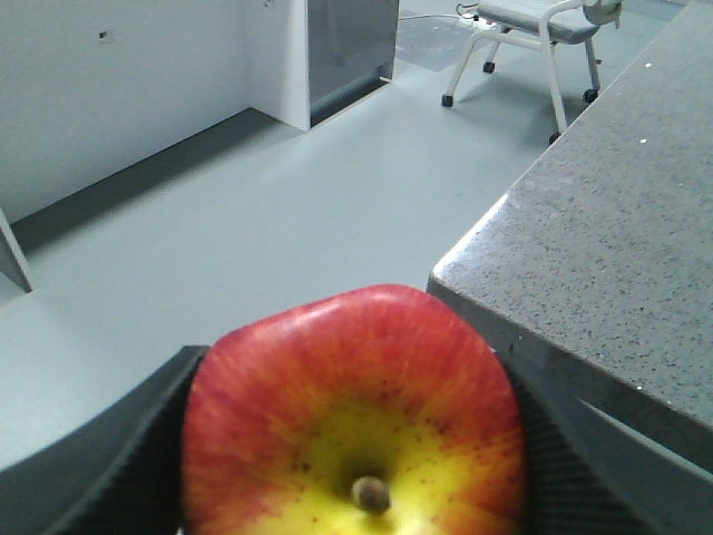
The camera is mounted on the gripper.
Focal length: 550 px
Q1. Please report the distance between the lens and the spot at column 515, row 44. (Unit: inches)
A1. 83.8 in.

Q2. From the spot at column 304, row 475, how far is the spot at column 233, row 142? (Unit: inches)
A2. 85.2 in.

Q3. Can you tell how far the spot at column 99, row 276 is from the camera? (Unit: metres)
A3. 1.576 m.

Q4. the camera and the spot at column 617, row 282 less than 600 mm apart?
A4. Yes.

